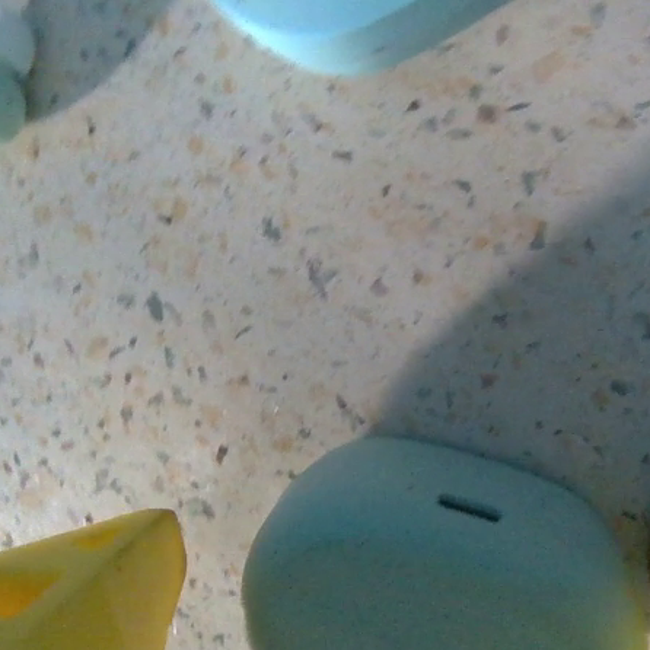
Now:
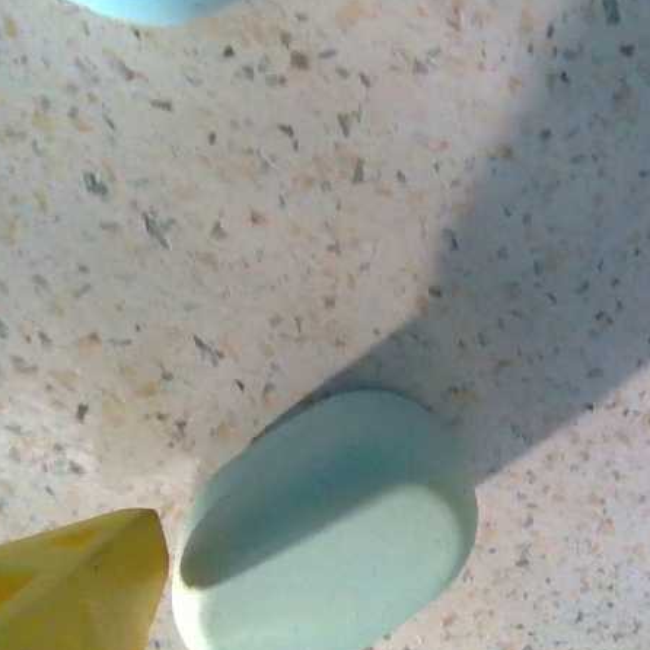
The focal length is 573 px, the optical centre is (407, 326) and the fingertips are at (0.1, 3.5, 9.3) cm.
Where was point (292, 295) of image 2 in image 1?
[446, 366]
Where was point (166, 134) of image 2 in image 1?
[343, 185]
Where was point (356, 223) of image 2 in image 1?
[529, 294]
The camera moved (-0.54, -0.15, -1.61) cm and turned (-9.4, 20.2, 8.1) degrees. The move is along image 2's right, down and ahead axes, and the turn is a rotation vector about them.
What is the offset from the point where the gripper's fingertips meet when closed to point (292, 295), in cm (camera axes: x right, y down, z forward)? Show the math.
Same point in image 1: (446, 366)
Lens distortion: small
Without the rotation = (446, 366) rotated by (9.4, -20.2, -8.1) degrees = (238, 280)
Shift in x = 238 - 292 = -54 px
Pixels from centre = 238 - 407 = -169 px
Depth = (focal length * move right - pixels from centre * move ahead) / shift = (573 * (-0.54) - (-169) * (-1.61)) / (-54) = (-309.42 - 272.09) / (-54) = -581.51 / (-54) = 10.8 cm
Right of the camera = (x - centre x) * depth / focal length = (292 - 407) * 10.8 / 573 = -2.2 cm
Down from the camera = (y - centre y) * depth / focal length = (295 - 326) * 10.8 / 573 = -0.6 cm
From the fingertips = (right, down, depth) - fingertips = (-2.2, -0.6, 10.8) - (0.1, 3.5, 9.3) = (-2.3, -4.1, 1.5) cm
Between the fingers? no
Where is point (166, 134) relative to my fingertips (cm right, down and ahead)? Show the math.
Same point in image 1: (343, 185)
Lens distortion: small
Without the rotation = (343, 185) rotated by (9.4, -20.2, -8.1) degrees = (78, 84)
Shift in x = 78 - 166 = -88 px
Pixels from centre = 78 - 407 = -329 px
Depth = (focal length * move right - pixels from centre * move ahead) / shift = (573 * (-0.54) - (-329) * (-1.61)) / (-88) = (-309.42 - 529.69) / (-88) = -839.11 / (-88) = 9.5 cm
Right of the camera = (x - centre x) * depth / focal length = (166 - 407) * 9.5 / 573 = -4.0 cm
Down from the camera = (y - centre y) * depth / focal length = (134 - 326) * 9.5 / 573 = -3.2 cm
From the fingertips = (right, down, depth) - fingertips = (-4.0, -3.2, 9.5) - (0.1, 3.5, 9.3) = (-4.1, -6.7, 0.2) cm
Between the fingers? no
